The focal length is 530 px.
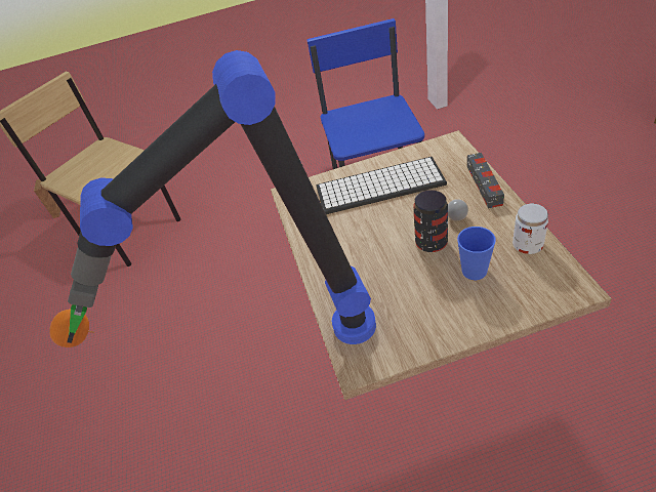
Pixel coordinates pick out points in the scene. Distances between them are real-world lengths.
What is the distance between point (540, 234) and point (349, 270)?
0.492 metres

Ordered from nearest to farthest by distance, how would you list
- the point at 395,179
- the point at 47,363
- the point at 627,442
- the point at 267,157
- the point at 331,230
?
the point at 267,157, the point at 331,230, the point at 395,179, the point at 627,442, the point at 47,363

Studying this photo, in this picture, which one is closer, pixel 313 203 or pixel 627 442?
pixel 313 203

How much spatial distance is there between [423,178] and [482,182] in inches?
6.58

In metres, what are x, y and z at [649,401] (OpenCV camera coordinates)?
(1.154, 0.557, 1.903)

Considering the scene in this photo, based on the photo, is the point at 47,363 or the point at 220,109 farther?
the point at 47,363

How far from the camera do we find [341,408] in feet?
6.792

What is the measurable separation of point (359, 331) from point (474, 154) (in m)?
0.671

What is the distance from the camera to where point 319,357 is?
7.380 ft

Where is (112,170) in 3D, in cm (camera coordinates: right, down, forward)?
(-108.2, -37.8, 266.0)

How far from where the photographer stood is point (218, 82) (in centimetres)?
73.2

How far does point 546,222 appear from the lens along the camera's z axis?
4.011 ft

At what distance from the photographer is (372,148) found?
2448 millimetres

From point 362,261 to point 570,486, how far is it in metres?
1.111

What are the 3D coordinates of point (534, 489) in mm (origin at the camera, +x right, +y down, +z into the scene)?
(686, 808, 1761)

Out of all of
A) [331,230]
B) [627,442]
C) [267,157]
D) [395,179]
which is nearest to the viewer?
[267,157]

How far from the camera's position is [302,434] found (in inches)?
79.61

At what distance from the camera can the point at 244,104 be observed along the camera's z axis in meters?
0.726

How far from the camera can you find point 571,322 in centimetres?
217.6

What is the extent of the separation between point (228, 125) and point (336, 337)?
0.603 meters

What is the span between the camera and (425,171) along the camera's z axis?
1533 millimetres

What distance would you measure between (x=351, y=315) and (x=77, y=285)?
52.6cm
